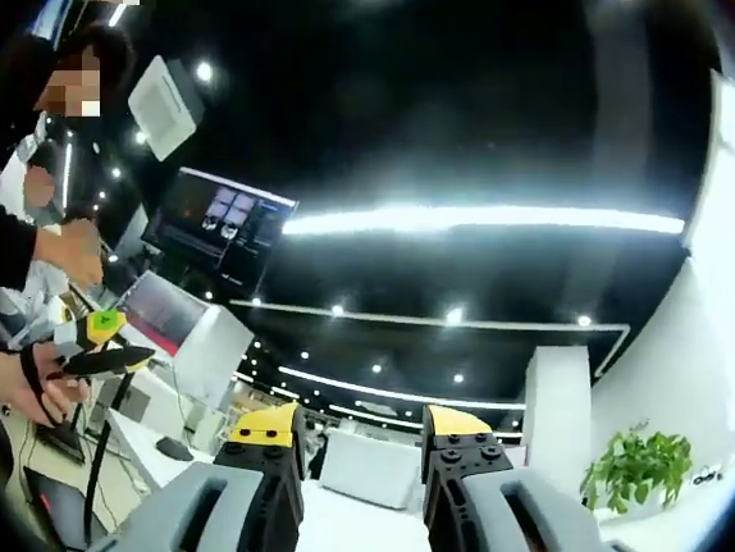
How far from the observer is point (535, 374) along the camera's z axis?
261.6 centimetres

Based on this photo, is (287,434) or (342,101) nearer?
(287,434)

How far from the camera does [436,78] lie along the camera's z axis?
150.2cm

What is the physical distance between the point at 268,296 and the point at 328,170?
2.664 m

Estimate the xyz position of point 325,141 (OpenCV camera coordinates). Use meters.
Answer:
(-0.369, -1.201, 2.190)

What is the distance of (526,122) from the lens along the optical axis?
1.475 meters

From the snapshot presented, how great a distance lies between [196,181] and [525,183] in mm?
2215

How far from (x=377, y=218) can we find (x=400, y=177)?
446mm

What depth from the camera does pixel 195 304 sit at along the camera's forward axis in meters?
0.770

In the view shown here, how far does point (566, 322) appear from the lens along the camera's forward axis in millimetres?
2546

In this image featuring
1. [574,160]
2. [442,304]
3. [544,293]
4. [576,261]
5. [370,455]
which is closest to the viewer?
[370,455]

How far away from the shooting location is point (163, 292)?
754mm

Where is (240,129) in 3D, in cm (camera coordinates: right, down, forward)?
(-129.0, -148.6, 224.4)

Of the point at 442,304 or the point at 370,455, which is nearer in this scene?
the point at 370,455

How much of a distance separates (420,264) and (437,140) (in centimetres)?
135.9

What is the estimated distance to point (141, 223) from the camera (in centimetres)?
120.3

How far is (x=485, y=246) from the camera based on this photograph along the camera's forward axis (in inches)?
95.33

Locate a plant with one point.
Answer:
(637, 468)
